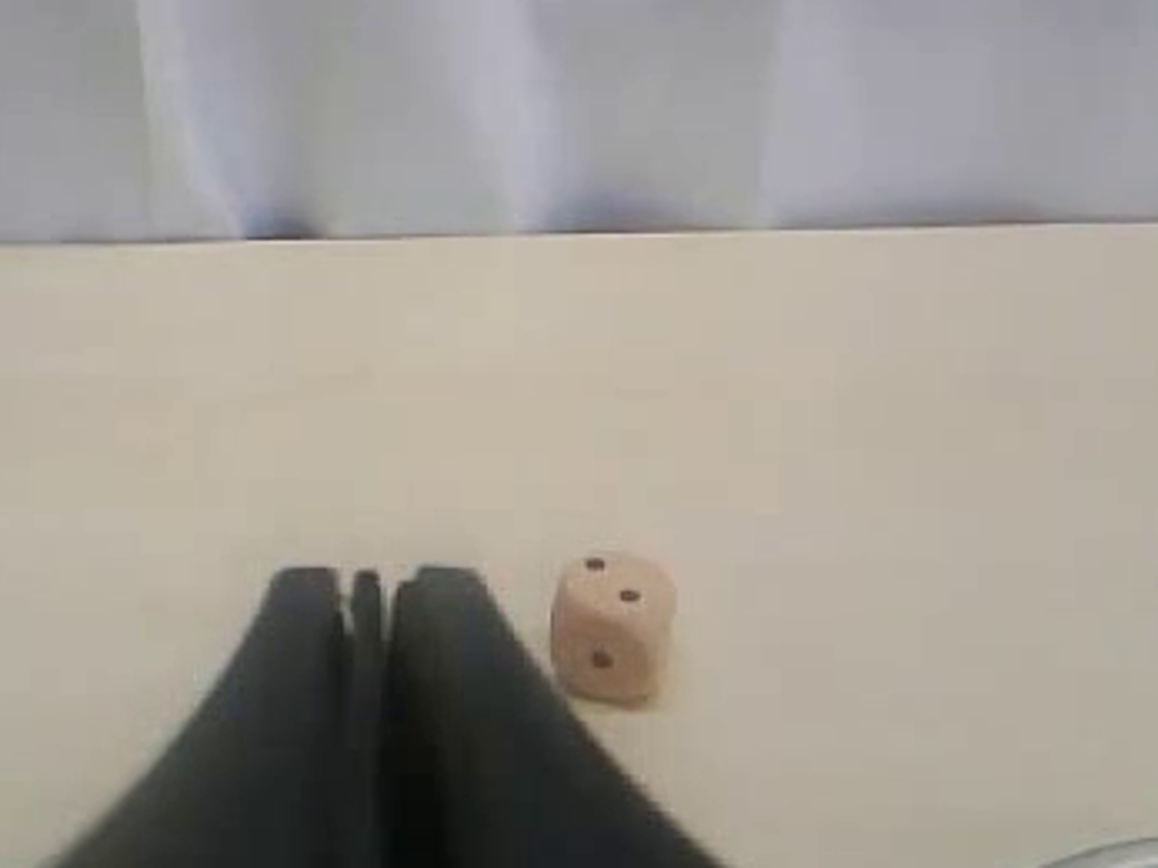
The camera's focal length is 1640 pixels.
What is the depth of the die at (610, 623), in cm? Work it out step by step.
True size ≈ 3.8 cm
Opposite edges: (595, 699), (624, 555)
Apparent size = sqrt((624 - 595)^2 + (699 - 555)^2) = 147 px
Distance from the camera = focal length * true size / apparent size = 1640 * 3.8 / 147 = 42.4 cm
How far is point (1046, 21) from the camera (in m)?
0.659
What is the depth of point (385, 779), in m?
0.101
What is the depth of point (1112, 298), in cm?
63.7
